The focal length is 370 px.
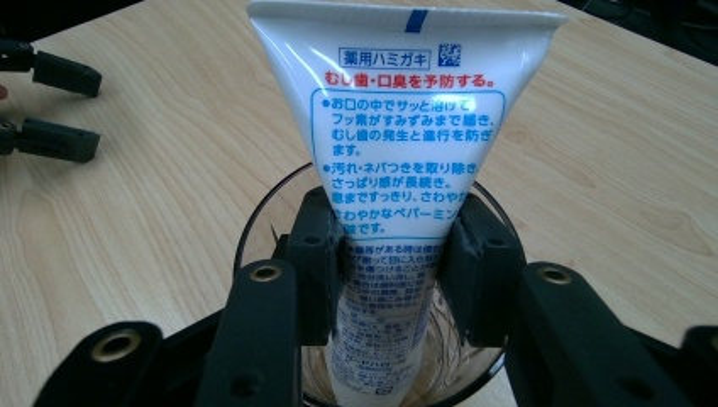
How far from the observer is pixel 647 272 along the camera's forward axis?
19.6 cm

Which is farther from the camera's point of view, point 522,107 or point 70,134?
point 522,107

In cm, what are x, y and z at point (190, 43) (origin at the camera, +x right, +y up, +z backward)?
(-15.4, 14.6, -33.5)

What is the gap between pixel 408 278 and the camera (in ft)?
0.290

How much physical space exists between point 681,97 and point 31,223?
45.6 centimetres

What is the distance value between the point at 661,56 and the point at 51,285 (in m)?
0.461

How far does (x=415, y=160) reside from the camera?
79mm

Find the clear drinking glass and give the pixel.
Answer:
(261, 229)

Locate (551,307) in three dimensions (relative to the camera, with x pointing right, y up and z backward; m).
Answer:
(0.033, -0.018, -0.062)

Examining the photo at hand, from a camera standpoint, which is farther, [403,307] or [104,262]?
[104,262]

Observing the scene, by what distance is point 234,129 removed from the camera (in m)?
0.269

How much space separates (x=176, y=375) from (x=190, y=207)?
7.35 inches

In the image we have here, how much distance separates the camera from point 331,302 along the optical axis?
3.04 inches

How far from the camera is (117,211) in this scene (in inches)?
9.15

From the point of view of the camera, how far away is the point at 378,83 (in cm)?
7.3

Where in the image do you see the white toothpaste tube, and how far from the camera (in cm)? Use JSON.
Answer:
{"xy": [398, 128], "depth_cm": 7.6}

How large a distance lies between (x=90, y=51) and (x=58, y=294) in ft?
0.802

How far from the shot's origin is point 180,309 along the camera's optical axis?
19.5 centimetres
